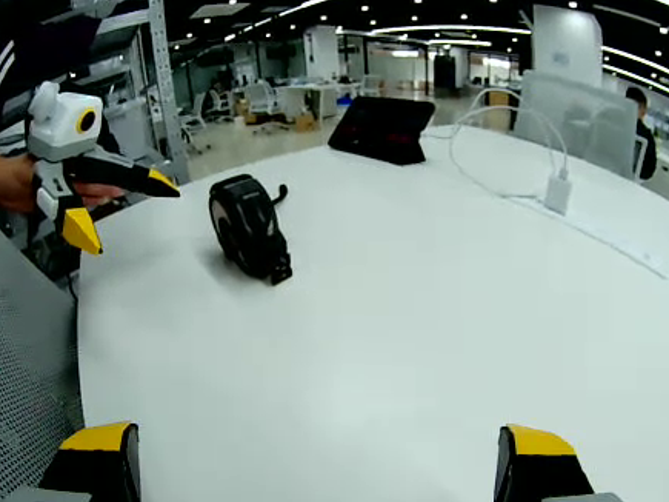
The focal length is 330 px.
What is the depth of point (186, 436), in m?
0.17
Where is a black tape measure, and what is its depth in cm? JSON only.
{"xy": [242, 207], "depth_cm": 27.7}
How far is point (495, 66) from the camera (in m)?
4.36
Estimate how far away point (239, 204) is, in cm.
27.6
